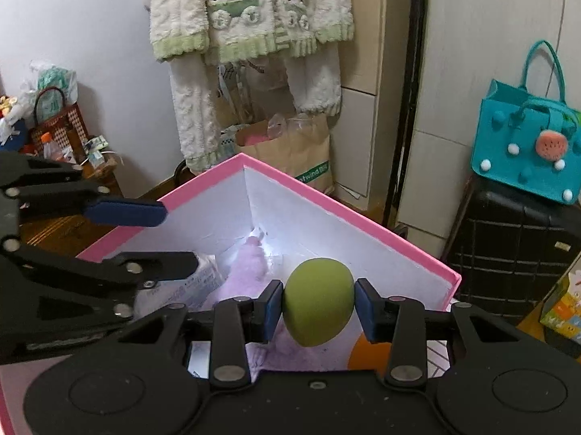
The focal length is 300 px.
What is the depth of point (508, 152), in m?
0.556
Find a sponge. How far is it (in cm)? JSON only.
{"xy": [318, 292], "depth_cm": 13.5}
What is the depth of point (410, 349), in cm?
6.6
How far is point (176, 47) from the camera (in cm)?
50.9
